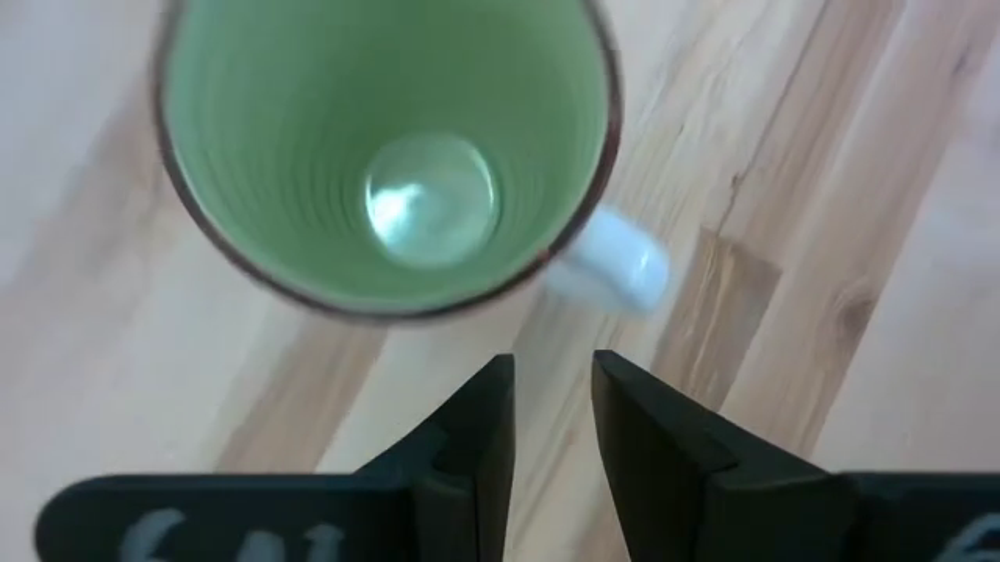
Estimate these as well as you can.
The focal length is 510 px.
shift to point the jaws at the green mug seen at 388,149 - Left 52mm, up 40mm
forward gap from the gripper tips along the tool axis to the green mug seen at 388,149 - 88mm
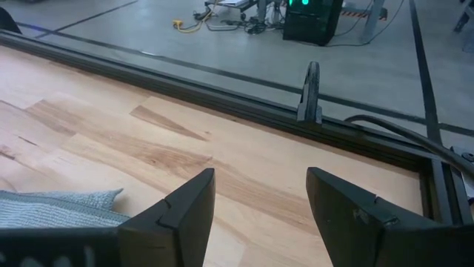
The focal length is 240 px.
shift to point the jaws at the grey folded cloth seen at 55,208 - Left 140mm, down 53mm
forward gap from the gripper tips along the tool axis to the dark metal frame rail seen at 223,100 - 176mm
